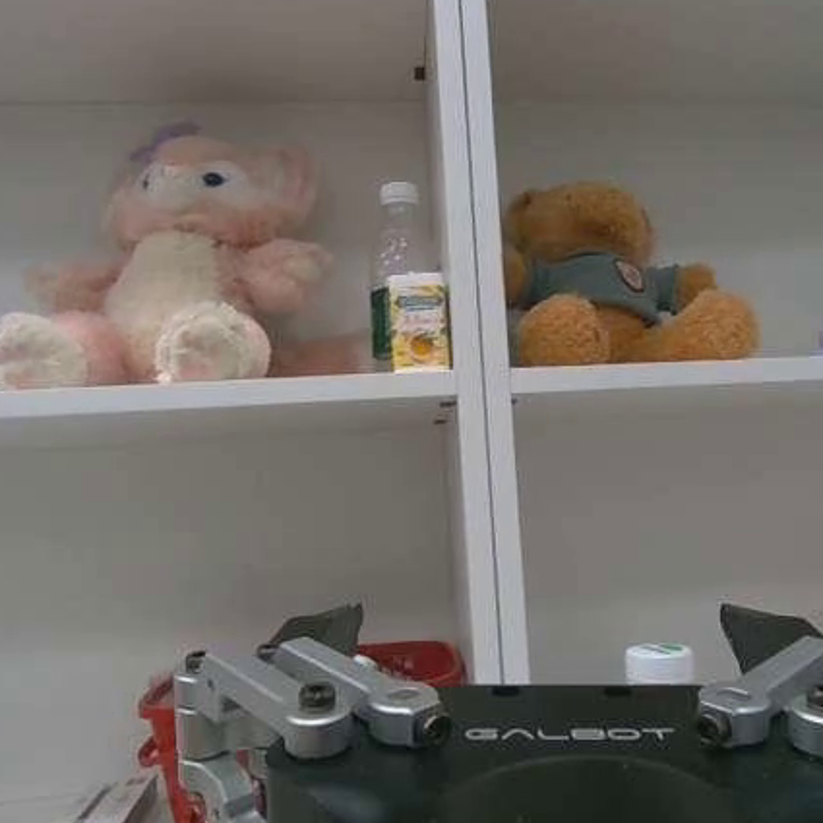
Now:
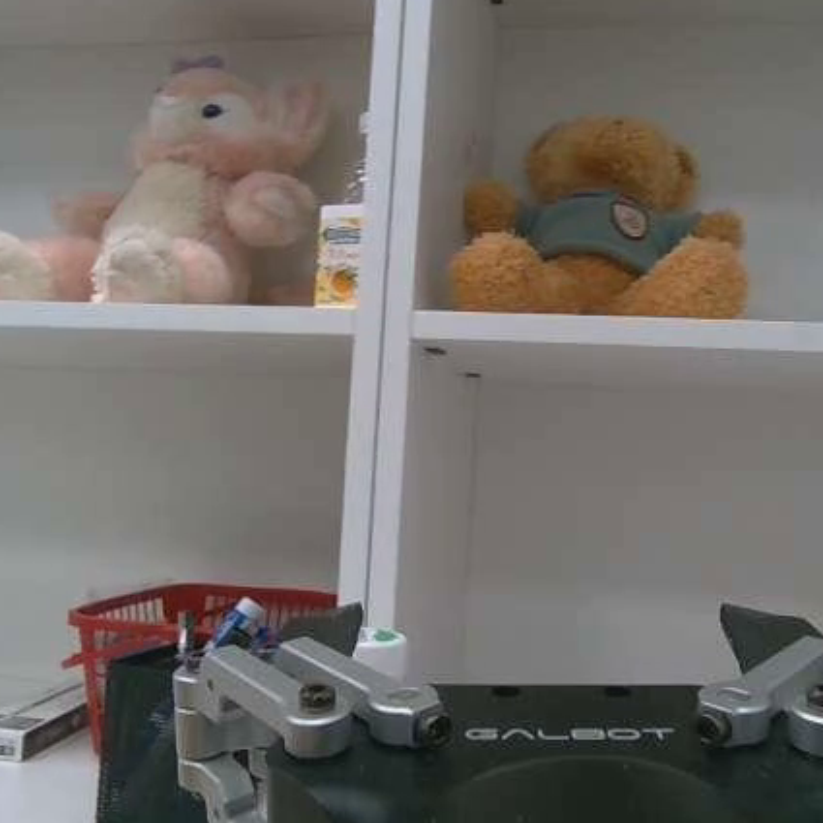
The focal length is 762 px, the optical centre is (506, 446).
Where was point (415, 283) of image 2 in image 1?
[506, 344]
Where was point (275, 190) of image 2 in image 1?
[307, 258]
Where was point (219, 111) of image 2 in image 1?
[221, 179]
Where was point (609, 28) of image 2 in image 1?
[559, 101]
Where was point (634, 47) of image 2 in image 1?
[583, 119]
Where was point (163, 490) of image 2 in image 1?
[161, 568]
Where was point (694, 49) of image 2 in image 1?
[633, 122]
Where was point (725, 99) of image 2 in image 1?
[663, 165]
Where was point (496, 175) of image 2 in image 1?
hidden
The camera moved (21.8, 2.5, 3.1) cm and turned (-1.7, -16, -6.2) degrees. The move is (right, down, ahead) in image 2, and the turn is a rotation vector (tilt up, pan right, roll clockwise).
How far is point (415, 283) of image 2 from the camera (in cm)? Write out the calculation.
Match in image 1: (506, 344)
Lens distortion: small
With the camera's turn undone = (506, 344) rotated by (1.7, 16, 6.2) degrees = (738, 329)
Shift in x = 738 - 415 = 323 px
Pixels from centre = 738 - 506 = 232 px
Depth = (focal length * move right - pixels from centre * move ahead) / shift = (762 * 21.8 - 232 * 3.1) / 323 = (16611.6 - 719.2) / 323 = 15892.4 / 323 = 49.2 cm
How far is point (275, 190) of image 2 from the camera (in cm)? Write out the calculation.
Match in image 1: (307, 258)
Lens distortion: small
With the camera's turn undone = (307, 258) rotated by (1.7, 16, 6.2) degrees = (545, 231)
Shift in x = 545 - 275 = 270 px
Pixels from centre = 545 - 506 = 39 px
Depth = (focal length * move right - pixels from centre * move ahead) / shift = (762 * 21.8 - 39 * 3.1) / 270 = (16611.6 - 120.9) / 270 = 16490.7 / 270 = 61.1 cm
